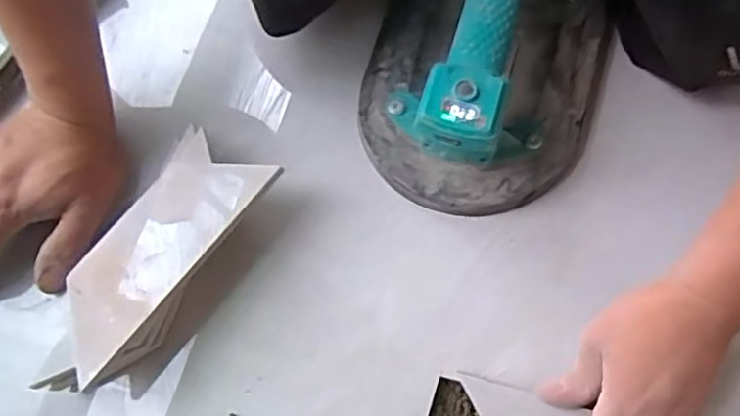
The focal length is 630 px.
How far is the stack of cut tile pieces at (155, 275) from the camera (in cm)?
41.4
